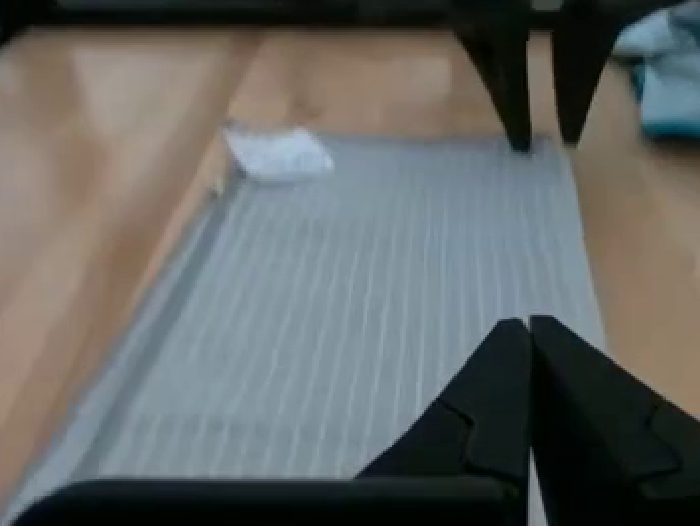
[INFO] more distant: the spot at 692,397 or the spot at 187,35: spot at 187,35
[INFO] camera depth of the spot at 461,165 (inches): 13.6
[INFO] the spot at 289,226 camera range (inches): 12.2
[INFO] estimated depth of the spot at 232,151 (inches): 14.6
[INFO] measured distance the spot at 461,165 to the spot at 605,9 (inches): 4.2
[INFO] the spot at 37,472 observed depth (inches): 8.5
[INFO] spatial distance the spot at 187,35 to the spot at 692,397 (inches): 17.7
[INFO] line length the spot at 37,472 to the spot at 289,226 (inches): 5.5
